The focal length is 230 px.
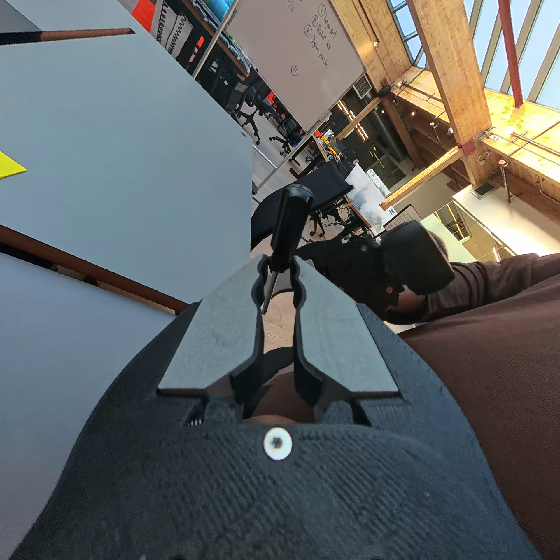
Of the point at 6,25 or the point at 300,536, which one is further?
the point at 6,25

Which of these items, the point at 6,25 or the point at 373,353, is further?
the point at 6,25

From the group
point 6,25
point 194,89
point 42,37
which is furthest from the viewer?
point 194,89

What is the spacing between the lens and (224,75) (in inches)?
87.67

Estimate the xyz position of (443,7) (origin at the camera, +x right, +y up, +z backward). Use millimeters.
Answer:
(2472, 4121, -3552)

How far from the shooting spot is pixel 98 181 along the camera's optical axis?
16.49 inches

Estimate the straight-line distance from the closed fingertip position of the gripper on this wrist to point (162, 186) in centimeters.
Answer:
51.0

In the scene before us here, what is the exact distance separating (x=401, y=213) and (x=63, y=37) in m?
2.518

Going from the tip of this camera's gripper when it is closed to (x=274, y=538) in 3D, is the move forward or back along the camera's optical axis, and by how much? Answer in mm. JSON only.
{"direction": "back", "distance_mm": 114}

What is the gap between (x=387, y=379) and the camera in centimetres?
6.7

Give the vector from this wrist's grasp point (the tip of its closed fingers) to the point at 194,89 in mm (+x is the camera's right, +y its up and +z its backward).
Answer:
(-374, 819, -878)

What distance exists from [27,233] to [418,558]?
445mm

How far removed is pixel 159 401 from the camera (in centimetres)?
6.2

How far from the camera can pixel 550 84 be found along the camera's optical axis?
4.275 meters

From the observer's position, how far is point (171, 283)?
1.380ft

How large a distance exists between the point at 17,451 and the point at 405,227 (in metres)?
0.390

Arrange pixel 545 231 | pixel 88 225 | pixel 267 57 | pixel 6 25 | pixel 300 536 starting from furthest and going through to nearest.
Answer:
pixel 545 231
pixel 267 57
pixel 6 25
pixel 88 225
pixel 300 536

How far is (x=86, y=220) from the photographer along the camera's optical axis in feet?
1.200

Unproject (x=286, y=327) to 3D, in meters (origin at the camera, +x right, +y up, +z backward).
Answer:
(0.049, -0.371, -1.839)

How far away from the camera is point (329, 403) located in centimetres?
6.9

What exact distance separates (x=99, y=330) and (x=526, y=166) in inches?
250.26

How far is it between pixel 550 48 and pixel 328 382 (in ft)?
23.672

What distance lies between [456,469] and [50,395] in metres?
0.371

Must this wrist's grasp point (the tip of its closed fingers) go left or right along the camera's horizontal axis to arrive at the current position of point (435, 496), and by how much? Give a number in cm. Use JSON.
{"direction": "right", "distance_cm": 2.9}

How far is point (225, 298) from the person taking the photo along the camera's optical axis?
0.097 metres

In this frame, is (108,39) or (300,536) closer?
(300,536)

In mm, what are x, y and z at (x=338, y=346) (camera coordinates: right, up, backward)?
(19, -22, -76)
